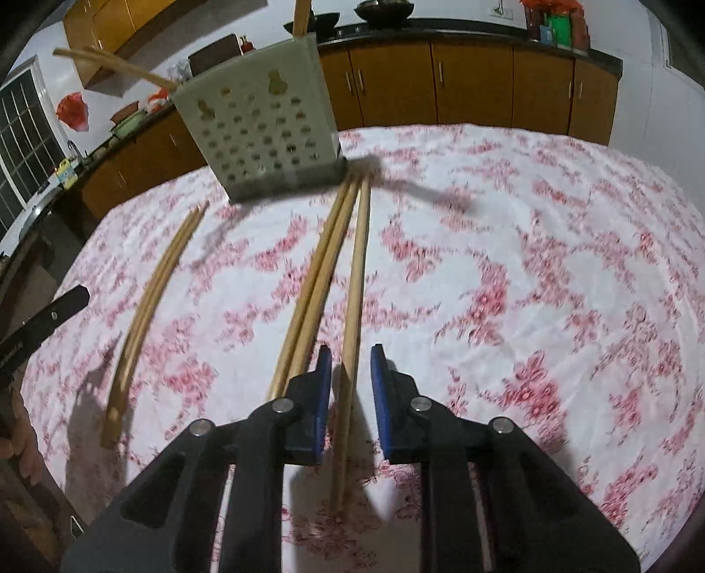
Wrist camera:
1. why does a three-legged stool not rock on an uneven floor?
Three non-collinear points always define a single plane, so all three feet can touch the floor at once.
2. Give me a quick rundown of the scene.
It's a kitchen, with a table in front covered by a white cloth with a pink-red floral print. Several thin wooden sticks lie on the cloth near a perforated container, and a dark gripper reaches in from the bottom edge. Brown cabinets under a dark countertop run along the back.
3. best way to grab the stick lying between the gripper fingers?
Pinch gently across its thin width, near the middle
4. distance the spot at pixel (297,222) and the single chopstick at pixel (354,300)
I need it in cm. Return JSON.
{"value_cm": 9.8}
5. I need to know if the spot at pixel (477,283) is closer than 9cm to the camera. Return JSON.
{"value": false}
6. Depth of the spot at pixel (293,343) from the viewer in cm? Return JSON.
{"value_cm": 14.8}
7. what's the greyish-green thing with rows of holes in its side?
A utensil holder
8. i need the depth for the single chopstick at pixel (354,300)
I need it in cm. Return JSON.
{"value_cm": 15.8}
